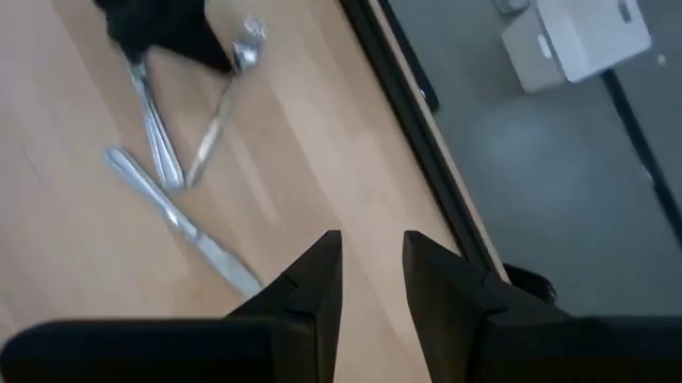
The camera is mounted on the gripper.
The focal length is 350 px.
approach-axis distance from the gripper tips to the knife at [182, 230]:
7.3 inches.
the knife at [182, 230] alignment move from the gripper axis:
6.0 inches left / 3.4 inches down.
